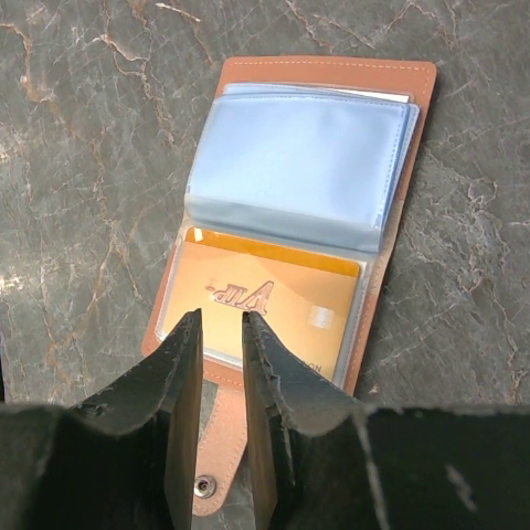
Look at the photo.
Would moving the brown wallet leftward in the camera view bring it horizontally closer to the gold card seen at 240,273?
A: no
B: yes
B

To push the brown wallet toward the gold card seen at 240,273, should I put my hand on the right or left side of the brown wallet, as seen from the camera?
A: right
B: left
A

If you swept your eyes down from the top edge of the picture, which of the brown wallet or the gold card seen at 240,273 would you come to first?
A: the brown wallet
B: the gold card
A

